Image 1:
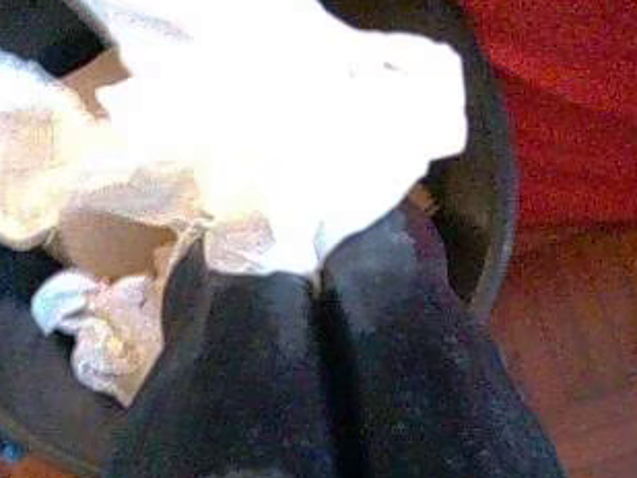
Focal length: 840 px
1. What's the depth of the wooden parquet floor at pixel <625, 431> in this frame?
That's 25.7 in.
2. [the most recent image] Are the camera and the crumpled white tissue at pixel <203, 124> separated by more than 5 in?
No.
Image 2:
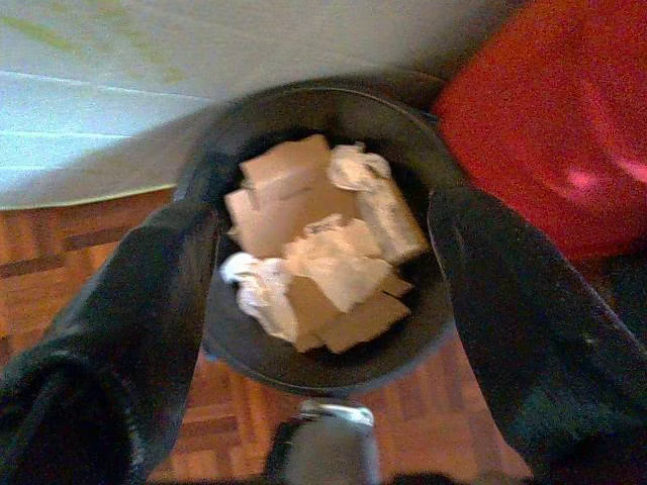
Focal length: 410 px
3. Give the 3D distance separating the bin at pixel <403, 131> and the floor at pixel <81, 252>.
About 22.6 in.
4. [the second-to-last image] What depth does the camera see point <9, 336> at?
I'd say 18.2 in.
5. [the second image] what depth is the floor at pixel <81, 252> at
The depth is 26.8 in.
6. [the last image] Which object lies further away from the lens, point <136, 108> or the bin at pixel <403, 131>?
The bin at pixel <403, 131>.
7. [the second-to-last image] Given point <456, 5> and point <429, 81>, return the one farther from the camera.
Farther: point <456, 5>
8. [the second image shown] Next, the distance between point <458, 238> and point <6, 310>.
33.5 in
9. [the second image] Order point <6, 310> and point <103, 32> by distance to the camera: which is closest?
Point <103, 32>, it seems.
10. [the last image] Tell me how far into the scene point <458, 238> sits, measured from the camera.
It's roughly 3.2 in from the lens.
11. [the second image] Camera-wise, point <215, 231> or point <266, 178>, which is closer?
Looks like point <215, 231>.
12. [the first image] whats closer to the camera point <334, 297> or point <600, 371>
Point <334, 297> is in front.
